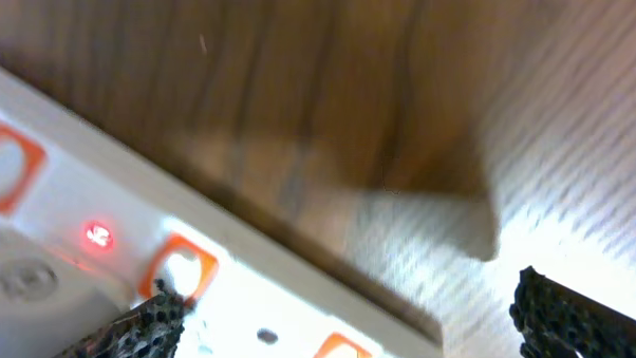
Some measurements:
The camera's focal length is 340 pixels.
The strip at <239, 307> vs the lit red lamp at <96, 234>, closer to tool tip?
[A] the lit red lamp
[B] the strip

B

